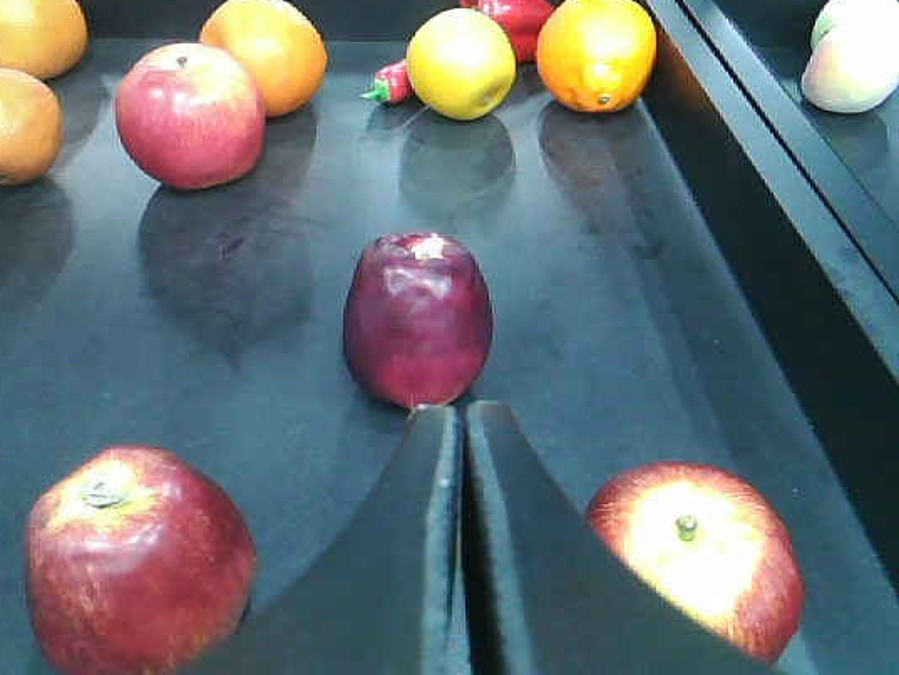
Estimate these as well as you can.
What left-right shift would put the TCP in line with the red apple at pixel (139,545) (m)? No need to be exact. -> 0.10 m left
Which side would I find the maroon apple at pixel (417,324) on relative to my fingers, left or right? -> left
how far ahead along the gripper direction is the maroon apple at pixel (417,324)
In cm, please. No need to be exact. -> 24 cm
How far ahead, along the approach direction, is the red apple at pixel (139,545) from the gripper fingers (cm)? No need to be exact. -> 12 cm
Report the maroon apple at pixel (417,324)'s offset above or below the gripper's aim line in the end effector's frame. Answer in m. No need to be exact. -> 0.09 m down
